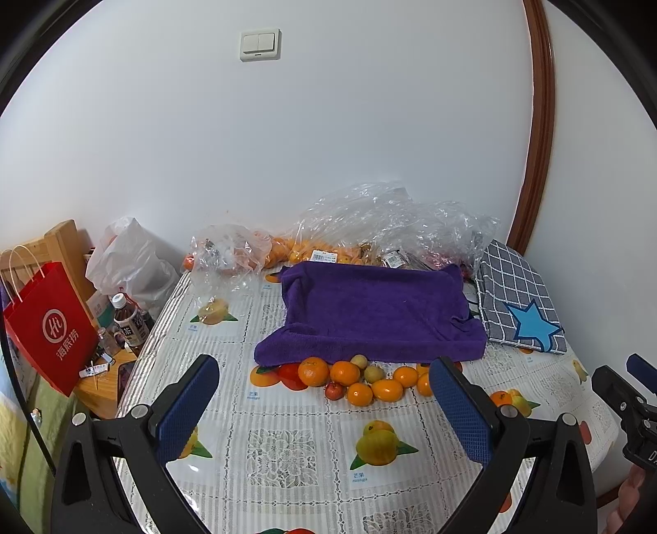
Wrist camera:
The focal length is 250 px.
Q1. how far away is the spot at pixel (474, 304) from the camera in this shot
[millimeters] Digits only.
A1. 494

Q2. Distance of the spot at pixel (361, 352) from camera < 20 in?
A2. yes

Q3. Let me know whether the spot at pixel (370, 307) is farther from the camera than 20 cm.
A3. yes

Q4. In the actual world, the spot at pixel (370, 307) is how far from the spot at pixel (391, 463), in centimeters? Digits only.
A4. 28.4

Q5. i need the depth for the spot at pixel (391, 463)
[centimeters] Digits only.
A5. 23.5

